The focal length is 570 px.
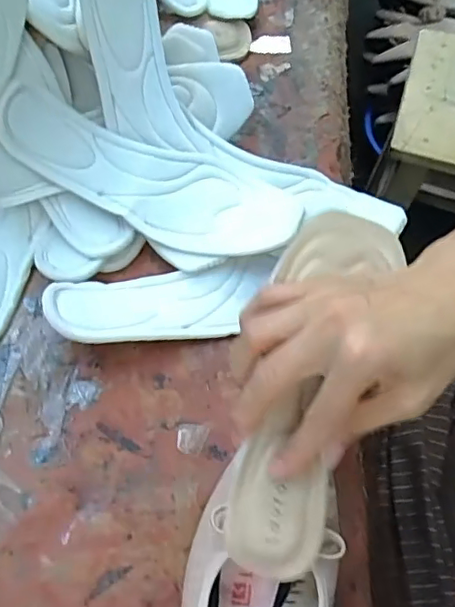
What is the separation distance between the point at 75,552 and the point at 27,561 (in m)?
0.03

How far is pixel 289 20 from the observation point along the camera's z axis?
0.57m

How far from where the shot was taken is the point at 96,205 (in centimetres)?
42.5

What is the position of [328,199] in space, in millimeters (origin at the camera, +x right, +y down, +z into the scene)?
(76, -77, 445)

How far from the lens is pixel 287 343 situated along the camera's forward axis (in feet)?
0.95

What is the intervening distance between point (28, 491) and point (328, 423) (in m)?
0.20

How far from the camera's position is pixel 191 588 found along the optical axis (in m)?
0.31

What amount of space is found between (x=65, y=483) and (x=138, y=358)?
0.321 ft

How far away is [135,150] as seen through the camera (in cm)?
42.8

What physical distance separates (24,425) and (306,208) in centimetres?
25.8

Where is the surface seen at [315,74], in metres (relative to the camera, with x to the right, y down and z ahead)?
(0.079, -0.207, 0.541)

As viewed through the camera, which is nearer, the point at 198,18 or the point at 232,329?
the point at 232,329

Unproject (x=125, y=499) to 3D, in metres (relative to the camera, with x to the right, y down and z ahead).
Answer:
(-0.067, 0.129, 0.358)

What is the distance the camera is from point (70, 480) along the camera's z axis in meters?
0.36

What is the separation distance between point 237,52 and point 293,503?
0.42m

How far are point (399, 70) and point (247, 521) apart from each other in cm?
109.6

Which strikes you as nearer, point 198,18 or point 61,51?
point 61,51

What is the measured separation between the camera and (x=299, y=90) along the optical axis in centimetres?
53.1

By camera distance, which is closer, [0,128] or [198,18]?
[0,128]

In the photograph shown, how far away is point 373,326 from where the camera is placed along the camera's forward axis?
0.890 feet

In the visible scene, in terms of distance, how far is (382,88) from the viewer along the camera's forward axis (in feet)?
3.90
